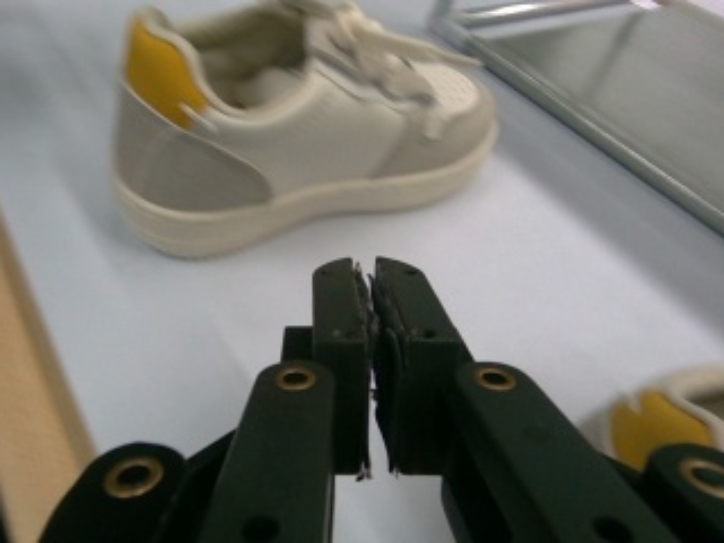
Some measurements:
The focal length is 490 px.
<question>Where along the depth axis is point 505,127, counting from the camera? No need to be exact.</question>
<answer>It's 11 in away.</answer>
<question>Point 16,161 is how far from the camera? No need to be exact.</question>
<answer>Looks like 7 in.</answer>
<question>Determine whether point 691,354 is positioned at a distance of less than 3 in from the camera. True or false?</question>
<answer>false</answer>
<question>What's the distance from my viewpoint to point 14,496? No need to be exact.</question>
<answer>It's about 5 in away.</answer>
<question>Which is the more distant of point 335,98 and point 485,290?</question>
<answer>Point 485,290 is deeper.</answer>
